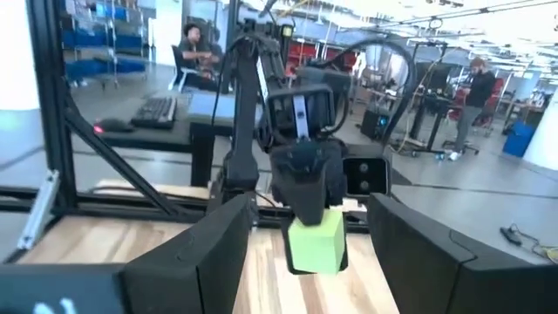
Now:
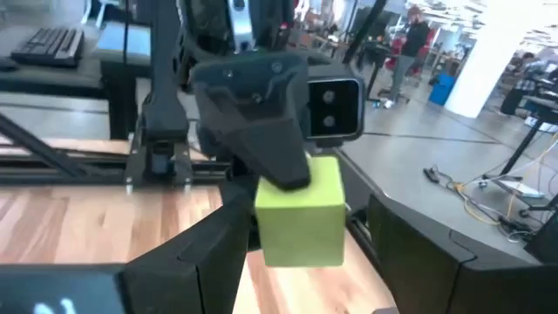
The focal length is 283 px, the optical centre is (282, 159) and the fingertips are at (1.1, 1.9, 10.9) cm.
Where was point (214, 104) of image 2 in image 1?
[279, 172]
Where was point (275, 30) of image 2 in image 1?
[322, 127]
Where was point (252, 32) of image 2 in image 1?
[308, 130]
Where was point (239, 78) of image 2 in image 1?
[296, 158]
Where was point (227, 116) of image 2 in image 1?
[285, 181]
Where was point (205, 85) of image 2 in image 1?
[276, 160]
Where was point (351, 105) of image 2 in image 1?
[381, 175]
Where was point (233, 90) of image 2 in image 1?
[292, 163]
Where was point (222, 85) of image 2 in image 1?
[286, 160]
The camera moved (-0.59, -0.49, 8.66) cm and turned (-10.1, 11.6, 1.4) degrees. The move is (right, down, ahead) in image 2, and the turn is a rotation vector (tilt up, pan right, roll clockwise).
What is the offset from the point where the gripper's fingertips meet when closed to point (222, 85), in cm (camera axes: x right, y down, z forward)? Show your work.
Match in image 1: (286, 160)
Lens distortion: small, but the shift is too small to rely on once the turn is undone
Estimated depth ≈ 13.8 cm
Right of the camera = (x − centre x) × depth ÷ focal length = (222 − 282) × 13.8 ÷ 283 = -2.9 cm
Down from the camera = (y − centre y) × depth ÷ focal length = (85 − 159) × 13.8 ÷ 283 = -3.6 cm
Offset = (right, down, depth) − fingertips = (-2.9, -3.6, 13.8) − (1.1, 1.9, 10.9) = (-4.0, -5.5, 2.9) cm
Between the fingers? no
